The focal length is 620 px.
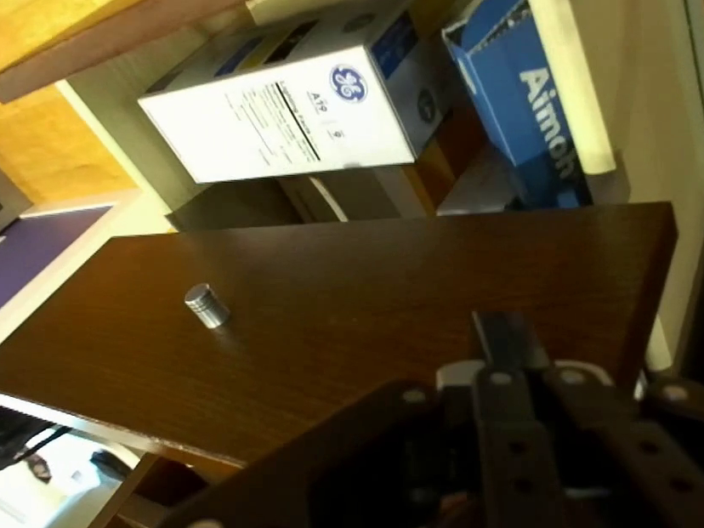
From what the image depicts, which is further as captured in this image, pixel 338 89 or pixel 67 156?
pixel 67 156

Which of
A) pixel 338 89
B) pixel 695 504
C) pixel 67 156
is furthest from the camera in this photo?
pixel 67 156

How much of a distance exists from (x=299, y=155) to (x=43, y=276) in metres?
2.435

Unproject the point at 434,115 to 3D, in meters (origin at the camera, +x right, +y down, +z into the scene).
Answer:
(0.043, -0.078, 0.329)

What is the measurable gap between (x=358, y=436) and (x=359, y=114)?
0.232 metres

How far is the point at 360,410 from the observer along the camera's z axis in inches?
4.55

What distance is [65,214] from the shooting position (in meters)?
3.009

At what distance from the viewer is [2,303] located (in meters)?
2.432

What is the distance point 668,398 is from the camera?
11.4 centimetres

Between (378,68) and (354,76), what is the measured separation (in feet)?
0.043

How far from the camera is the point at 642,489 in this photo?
0.085 m

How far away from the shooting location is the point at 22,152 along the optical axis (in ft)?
9.860

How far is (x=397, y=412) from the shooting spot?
0.113 m

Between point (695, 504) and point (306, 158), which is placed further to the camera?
point (306, 158)

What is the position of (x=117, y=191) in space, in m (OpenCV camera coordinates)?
(-1.019, -0.314, 2.805)

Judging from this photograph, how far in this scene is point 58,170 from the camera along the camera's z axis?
2.947 m

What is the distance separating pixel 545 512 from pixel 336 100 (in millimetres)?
263

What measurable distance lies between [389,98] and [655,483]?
9.58 inches

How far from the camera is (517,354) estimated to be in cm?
13.7

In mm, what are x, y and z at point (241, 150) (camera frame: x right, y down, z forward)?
(-64, -67, 375)

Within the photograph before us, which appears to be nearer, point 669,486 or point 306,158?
point 669,486

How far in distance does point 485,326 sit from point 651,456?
0.064 meters

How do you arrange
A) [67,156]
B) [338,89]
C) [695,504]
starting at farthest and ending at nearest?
[67,156]
[338,89]
[695,504]
